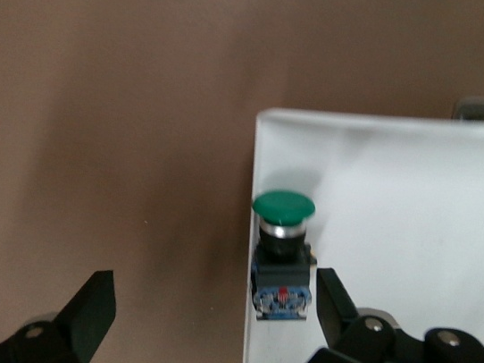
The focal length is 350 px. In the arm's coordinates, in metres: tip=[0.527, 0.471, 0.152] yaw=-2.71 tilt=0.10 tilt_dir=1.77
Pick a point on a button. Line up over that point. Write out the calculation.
Button: at (282, 257)
Going straight down, the gripper lands at: (228, 180)
Offset right in the picture ≈ 0.039 m
Offset up in the picture ≈ -0.026 m
Picture right, in the arm's axes = (cos(yaw), sin(yaw)) = (cos(-2.71), sin(-2.71)) = (-0.908, -0.418)
Picture up, in the arm's axes = (-sin(yaw), cos(yaw)) = (0.418, -0.908)
Move = offset right × picture right + offset up × picture up = 0.039 × (-0.908, -0.418) + (-0.026) × (0.418, -0.908) = (-0.046, 0.007) m
New position = tip + move = (0.527, 0.471) + (-0.046, 0.007) = (0.481, 0.478) m
Length of the move = √((-0.046)² + 0.007²) = 0.047 m
Already lined up (within 0.02 m)? 0.047 ≥ 0.02, so no
